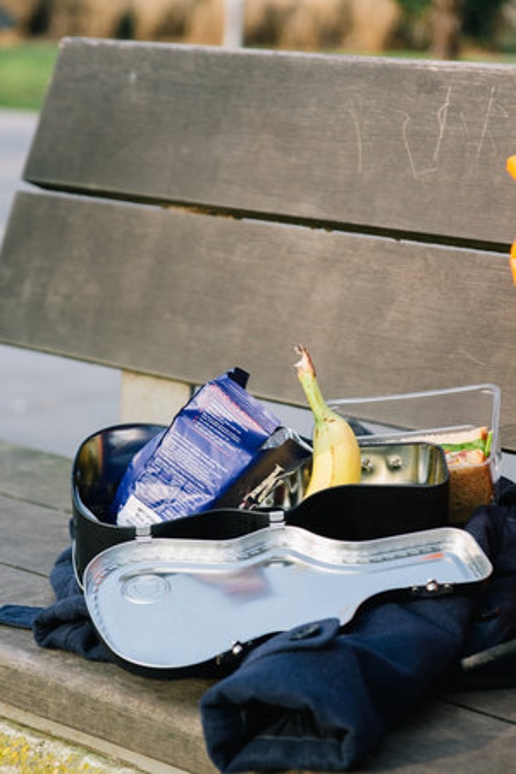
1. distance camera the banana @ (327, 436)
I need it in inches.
67.3 inches.
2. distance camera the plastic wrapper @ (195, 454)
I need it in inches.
65.7 inches.
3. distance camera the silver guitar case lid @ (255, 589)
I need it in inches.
62.2 inches.
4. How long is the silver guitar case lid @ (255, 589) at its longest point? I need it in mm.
345 millimetres.
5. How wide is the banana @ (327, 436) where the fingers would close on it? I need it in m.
Just about 0.037 metres.
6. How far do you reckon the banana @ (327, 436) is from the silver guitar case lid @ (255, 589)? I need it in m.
Roughly 0.194 metres.
